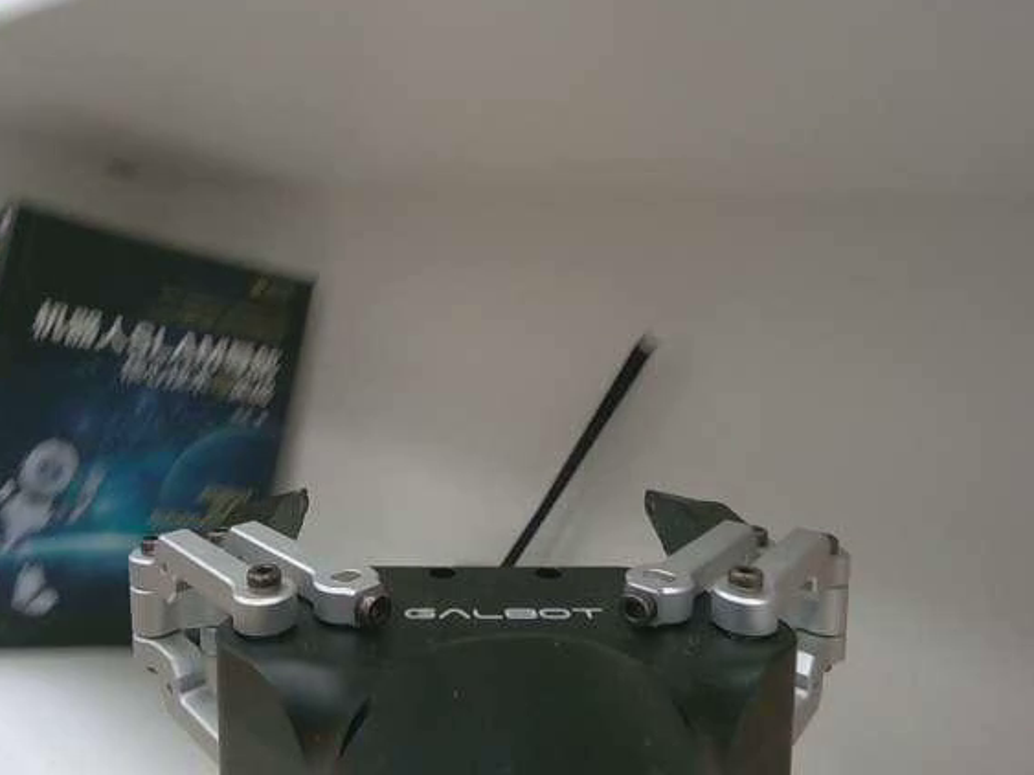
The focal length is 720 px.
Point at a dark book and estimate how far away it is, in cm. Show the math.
Position in the image: (105, 447)
Endpoints: (57, 647), (163, 246)
Size in the image = sqrt((163 - 57)^2 + (647 - 246)^2) = 415 px
True size: about 24.9 cm
Depth = focal length * true size / size in the image = 720 * 24.9 / 415 = 43.2 cm
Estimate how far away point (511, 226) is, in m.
0.407
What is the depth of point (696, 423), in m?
0.331
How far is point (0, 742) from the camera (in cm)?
34.1
